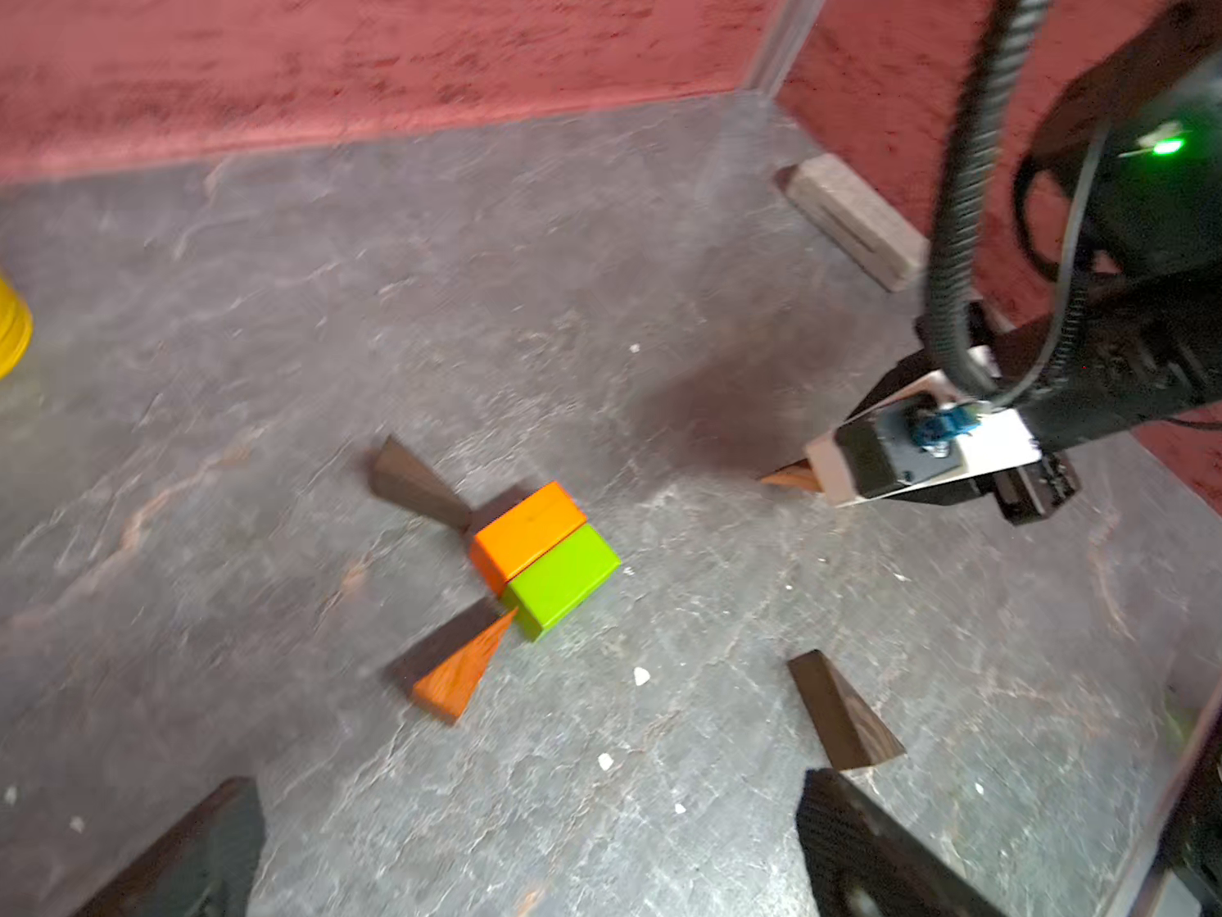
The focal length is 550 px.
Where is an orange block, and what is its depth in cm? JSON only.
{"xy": [529, 530], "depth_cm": 30.7}
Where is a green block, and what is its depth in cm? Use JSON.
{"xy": [562, 578], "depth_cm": 29.8}
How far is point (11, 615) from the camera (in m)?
0.26
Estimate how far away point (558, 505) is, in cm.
32.0
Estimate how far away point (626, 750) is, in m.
0.29
